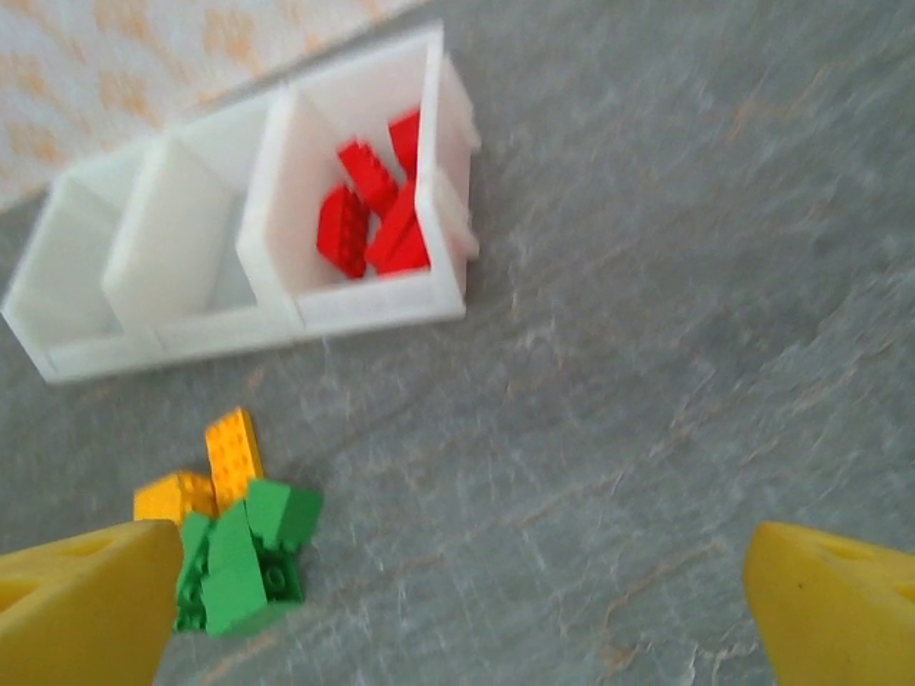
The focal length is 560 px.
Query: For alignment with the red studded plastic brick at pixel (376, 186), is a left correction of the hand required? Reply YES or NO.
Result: YES
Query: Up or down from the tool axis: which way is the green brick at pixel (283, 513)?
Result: down
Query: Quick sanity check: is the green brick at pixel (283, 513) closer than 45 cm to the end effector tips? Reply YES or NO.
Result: YES
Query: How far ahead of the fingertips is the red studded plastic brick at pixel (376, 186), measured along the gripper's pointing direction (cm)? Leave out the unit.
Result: 31.4
